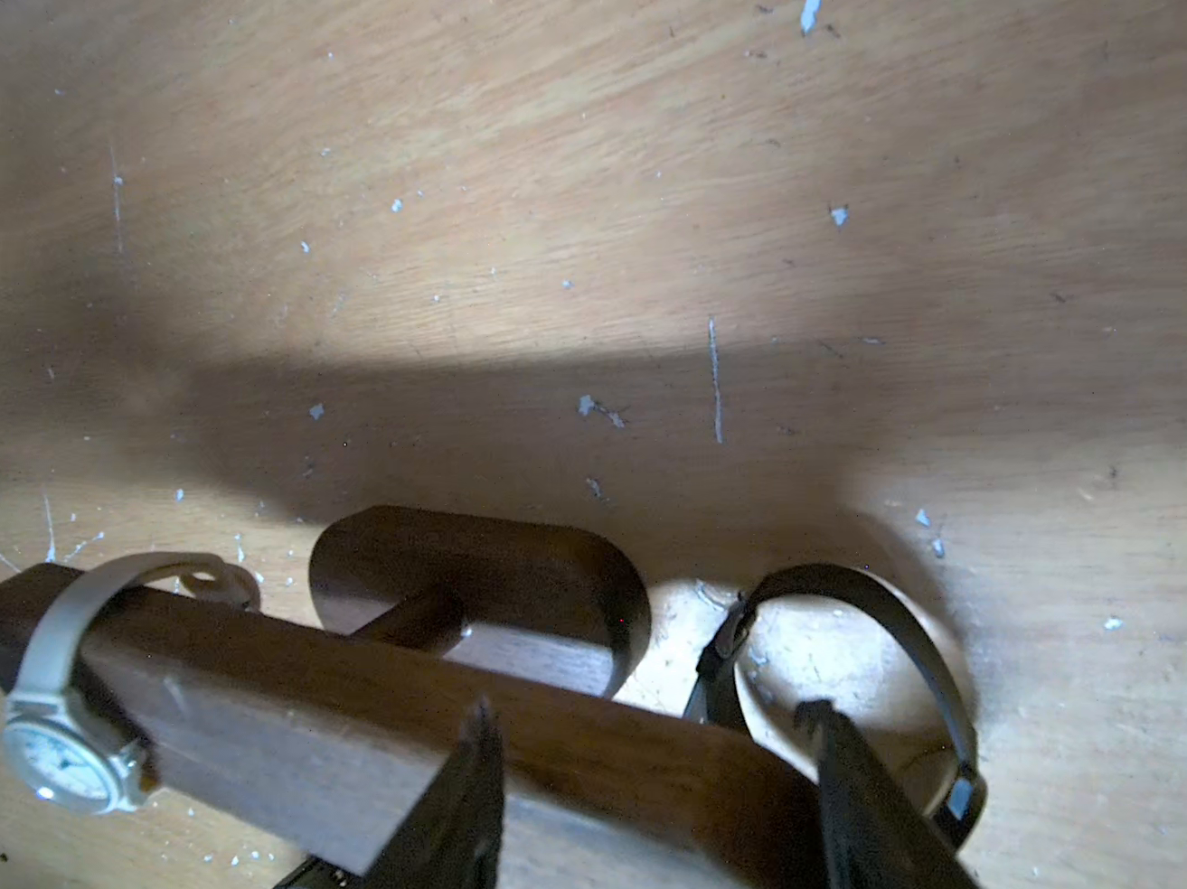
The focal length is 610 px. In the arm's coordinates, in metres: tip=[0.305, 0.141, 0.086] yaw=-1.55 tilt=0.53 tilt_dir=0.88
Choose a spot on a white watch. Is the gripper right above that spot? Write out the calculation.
White watch: at (75, 756)
Going straight down, the gripper lands at: (647, 749)
Gap right in the image ≈ -0.143 m
Gap up in the image ≈ -0.035 m
Image right, in the arm's axes = (cos(yaw), sin(yaw)) = (cos(-1.55), sin(-1.55)) = (0.021, -1.000)
Image up, in the arm's axes = (-sin(yaw), cos(yaw)) = (1.000, 0.021)
Move = gap right · image right + gap up · image up = -0.143 · (0.021, -1.000) + (-0.035) · (1.000, 0.021) = (-0.038, 0.142) m
Target = tip + move = (0.305, 0.141) + (-0.038, 0.142) = (0.267, 0.283) m
Length of the move = √((-0.038)² + 0.142²) = 0.147 m
Lined up (within 0.02 m)? 0.147 ≥ 0.02, so no
